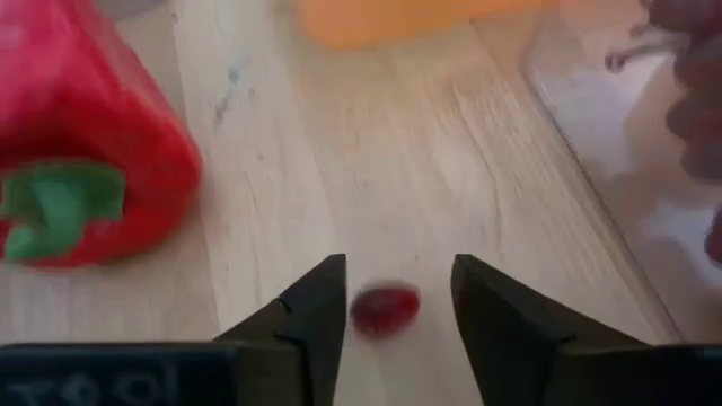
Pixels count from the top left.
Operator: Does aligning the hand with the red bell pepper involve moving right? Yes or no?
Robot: No
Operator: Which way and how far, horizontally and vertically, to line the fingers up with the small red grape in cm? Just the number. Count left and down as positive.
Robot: [0.4, 1.8]
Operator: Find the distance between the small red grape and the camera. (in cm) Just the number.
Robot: 11.9
